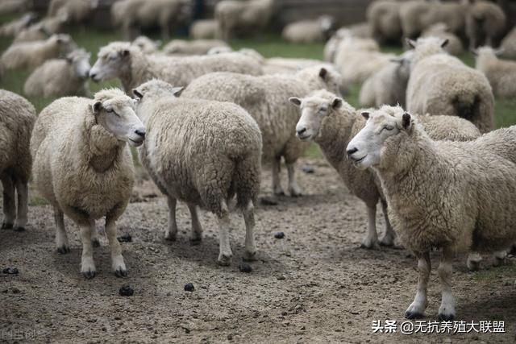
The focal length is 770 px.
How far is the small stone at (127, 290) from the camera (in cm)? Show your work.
Edges: (118, 290), (134, 290)
Physical span ≈ 13.1 cm
Span in pixels = 134 − 118 = 16 px
Depth = focal length × physical span / span in pixels = 770 × 13.1 / 16 = 630.4 cm
